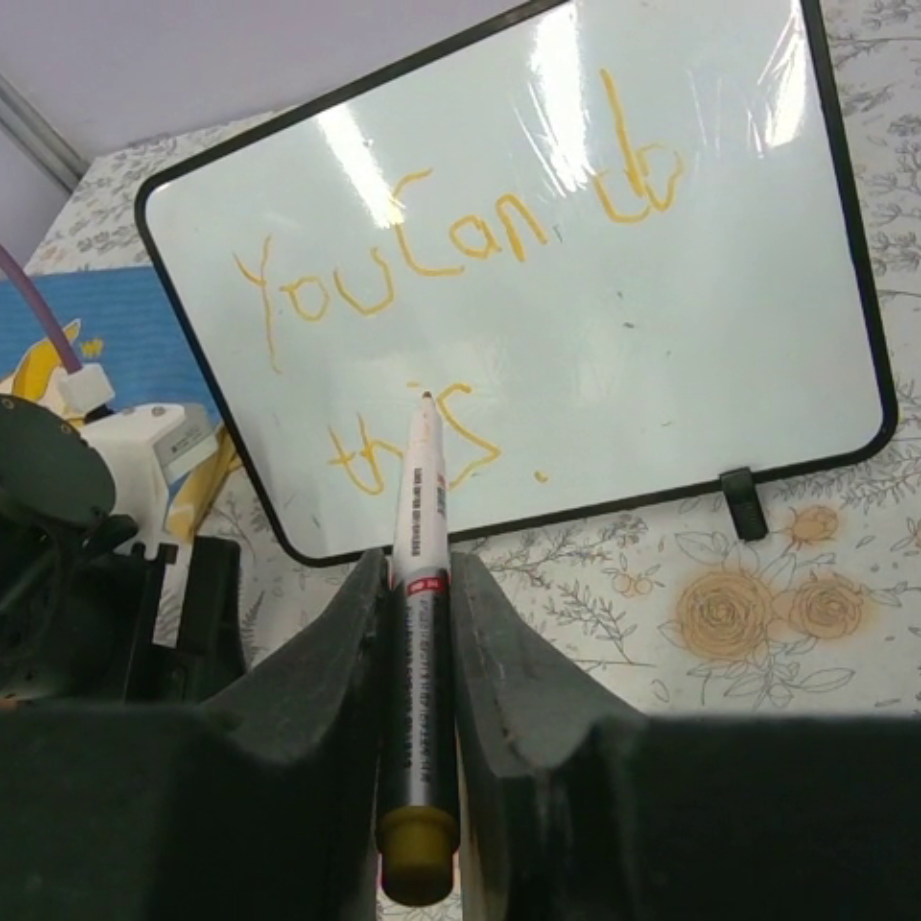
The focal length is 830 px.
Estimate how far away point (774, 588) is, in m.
0.357
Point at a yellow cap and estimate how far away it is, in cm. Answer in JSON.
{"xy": [417, 835], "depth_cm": 9.3}
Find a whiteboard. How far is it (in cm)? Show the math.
Position in the image: (536, 231)
Endpoints: (186, 330), (855, 202)
Apparent span = √((855 - 186)² + (330 - 202)²) = 681 px
Real span ≈ 29.7 cm
Distance = focal length × real span / apparent span = 830 × 29.7 / 681 = 36.2 cm
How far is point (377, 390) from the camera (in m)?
0.392
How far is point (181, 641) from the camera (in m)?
0.363
